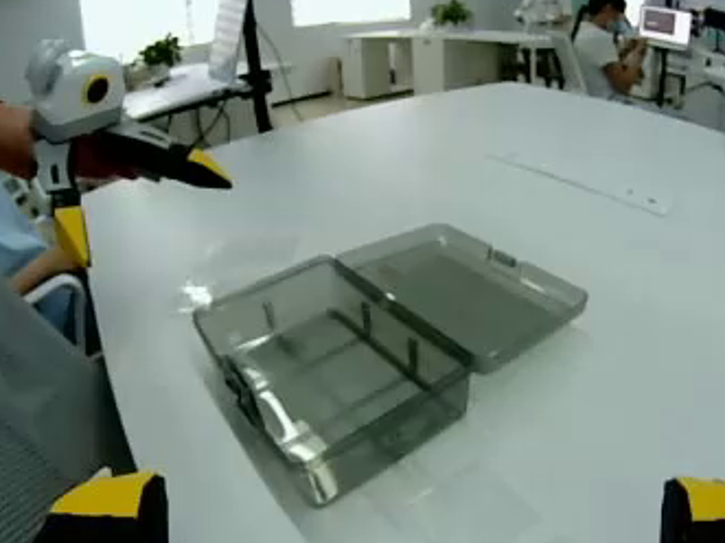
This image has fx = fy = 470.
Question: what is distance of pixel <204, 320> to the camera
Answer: approximately 31 cm

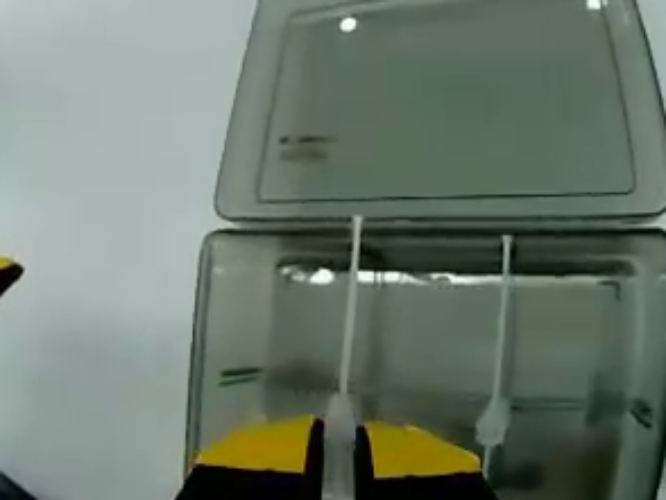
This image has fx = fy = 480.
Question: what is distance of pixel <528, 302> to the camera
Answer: approximately 17 cm

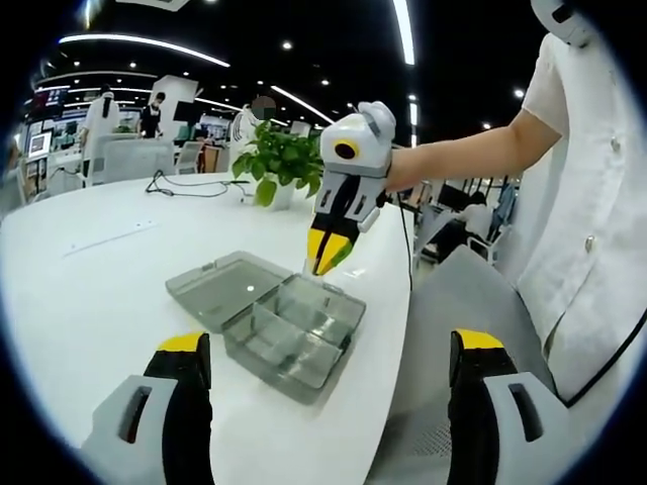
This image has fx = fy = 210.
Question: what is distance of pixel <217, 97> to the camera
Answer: approximately 400 cm

